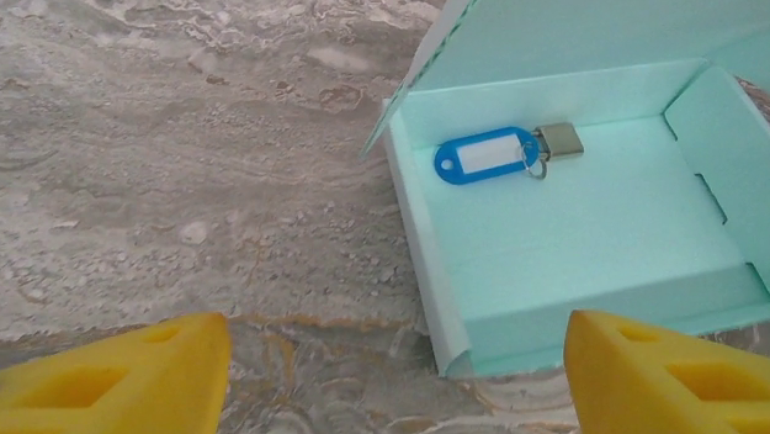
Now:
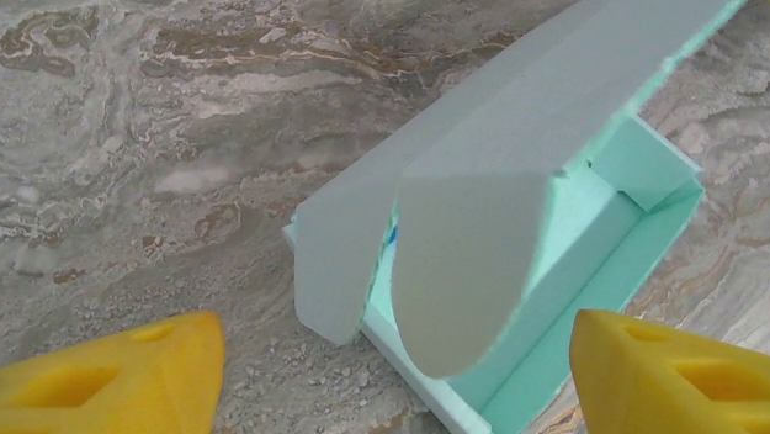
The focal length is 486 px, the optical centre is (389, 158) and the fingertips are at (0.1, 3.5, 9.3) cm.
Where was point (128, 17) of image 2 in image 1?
out of view
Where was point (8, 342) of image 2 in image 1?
[157, 102]
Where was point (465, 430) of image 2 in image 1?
[442, 328]
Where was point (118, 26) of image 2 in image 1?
out of view
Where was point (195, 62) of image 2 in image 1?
out of view
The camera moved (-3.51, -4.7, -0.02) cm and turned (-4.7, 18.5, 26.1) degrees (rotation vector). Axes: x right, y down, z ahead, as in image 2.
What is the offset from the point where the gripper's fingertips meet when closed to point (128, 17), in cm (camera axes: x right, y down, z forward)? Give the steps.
Match in image 1: out of view, so can't triangulate
Estimated depth ≈ 27.1 cm
Right of the camera ≈ -14.7 cm
Down from the camera ≈ -7.9 cm
Offset = (right, down, depth) - fingertips = (-14.7, -7.9, 27.1) - (0.1, 3.5, 9.3) = (-14.8, -11.4, 17.8) cm
Would closing now pinch that exact spot? no
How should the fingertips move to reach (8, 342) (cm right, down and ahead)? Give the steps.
Match in image 1: (157, 102)
Lens distortion: small
Corrected for the turn = (157, 102) rotated by (4.7, -18.5, -26.1) degrees = (-88, 221)
Disparity in y = 221 - 342 = -121 px
Pixels from centre = 221 - 158 = 63 px
Depth = (focal length · move down - pixels from centre · move ahead) / disparity = (486 · (-4.7) - 63 · (-0.02)) / (-121) = (-2284.2 - (-1.26)) / (-121) = -2282.94 / (-121) = 18.9 cm
Right of the camera ≈ -15.1 cm
Down from the camera ≈ 7.2 cm
Offset = (right, down, depth) - fingertips = (-15.1, 7.2, 18.9) - (0.1, 3.5, 9.3) = (-15.2, 3.7, 9.6) cm
Would closing now pinch that exact spot? no
